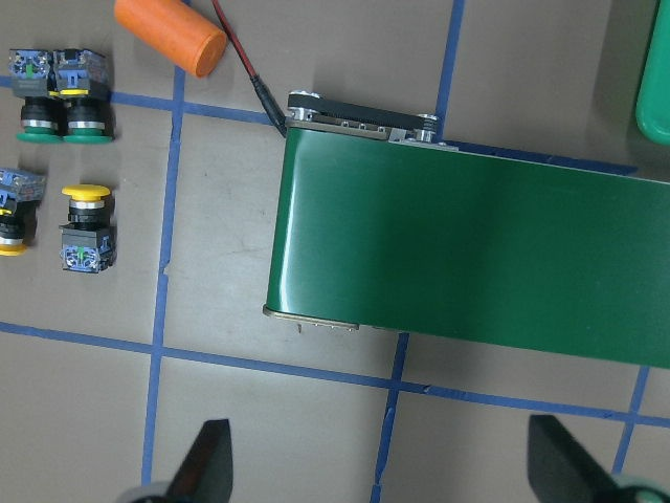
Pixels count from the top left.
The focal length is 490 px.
[request] How far ahead of your fingertips is the plain orange cylinder located at column 169, row 25, counting only the way the gripper faces?
[reply] 10.2 inches
[request] Please report the up or down distance, in the wrist camera image, between the gripper's pointing line and the plain orange cylinder located at column 169, row 25.
[reply] up: 8.4 inches
[request] If I want the jaws centered on the yellow cap located at column 80, row 193 vertically in the wrist view, how far up or down do I go?
[reply] up: 3.1 inches
[request] Is it a move to the right to line the TCP up with the plain orange cylinder located at column 169, row 25? Yes or no?
[reply] no
[request] Given the gripper's current pointing direction, how far ahead of the fingertips is the yellow cap located at column 80, row 193?
[reply] 11.0 inches
